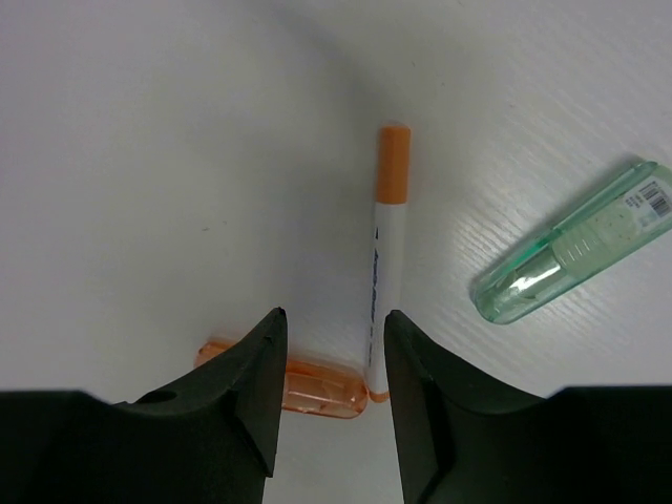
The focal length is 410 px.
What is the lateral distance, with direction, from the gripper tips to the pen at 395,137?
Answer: 0.024 meters to the right
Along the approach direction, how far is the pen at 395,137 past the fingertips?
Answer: 0.064 meters
